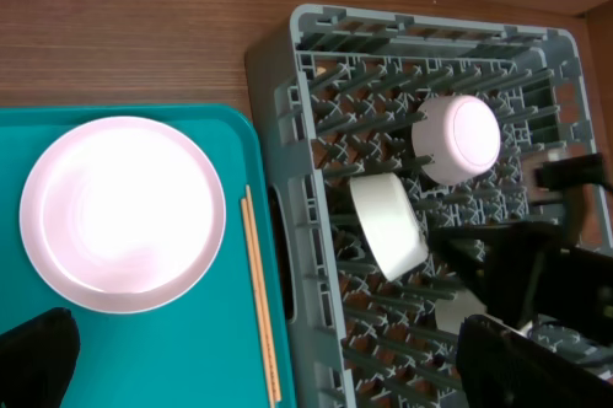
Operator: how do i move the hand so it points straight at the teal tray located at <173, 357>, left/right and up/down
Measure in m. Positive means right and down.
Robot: -0.095, 0.256
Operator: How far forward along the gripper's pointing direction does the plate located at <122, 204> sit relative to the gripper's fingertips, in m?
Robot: 0.273
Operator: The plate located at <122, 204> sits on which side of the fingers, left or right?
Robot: left
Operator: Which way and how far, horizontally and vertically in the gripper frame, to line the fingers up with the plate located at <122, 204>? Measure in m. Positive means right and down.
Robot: -0.144, 0.115
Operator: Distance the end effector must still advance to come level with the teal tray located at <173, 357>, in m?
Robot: 0.213
